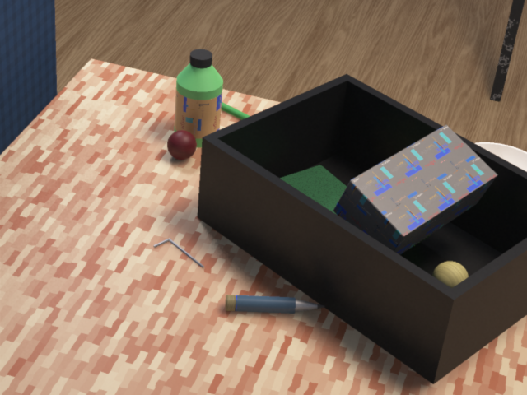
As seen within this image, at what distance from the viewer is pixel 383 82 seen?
11.068 ft

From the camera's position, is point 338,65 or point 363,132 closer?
point 363,132

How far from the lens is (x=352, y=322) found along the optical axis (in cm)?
126.6

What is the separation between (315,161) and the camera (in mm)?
1523

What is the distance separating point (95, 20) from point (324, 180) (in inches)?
88.53

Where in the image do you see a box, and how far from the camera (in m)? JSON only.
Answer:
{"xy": [416, 190], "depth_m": 1.273}

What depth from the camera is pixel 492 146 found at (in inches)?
60.77

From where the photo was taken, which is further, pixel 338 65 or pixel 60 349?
pixel 338 65

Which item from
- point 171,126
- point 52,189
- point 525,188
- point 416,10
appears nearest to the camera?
point 525,188

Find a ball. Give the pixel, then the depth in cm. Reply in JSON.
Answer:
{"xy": [181, 145], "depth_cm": 148.6}

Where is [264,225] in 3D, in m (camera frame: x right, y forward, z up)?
(0.001, 1.316, -0.033)

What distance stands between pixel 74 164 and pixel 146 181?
102mm

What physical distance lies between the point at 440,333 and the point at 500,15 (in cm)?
283.6

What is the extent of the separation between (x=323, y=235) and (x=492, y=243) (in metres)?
0.27

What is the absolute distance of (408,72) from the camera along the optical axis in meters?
3.44

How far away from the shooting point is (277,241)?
4.299 feet

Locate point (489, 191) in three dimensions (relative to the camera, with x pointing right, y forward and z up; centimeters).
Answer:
(27.7, 137.7, 0.8)

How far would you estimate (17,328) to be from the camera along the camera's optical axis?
1219mm

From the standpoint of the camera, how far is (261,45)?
137.76 inches
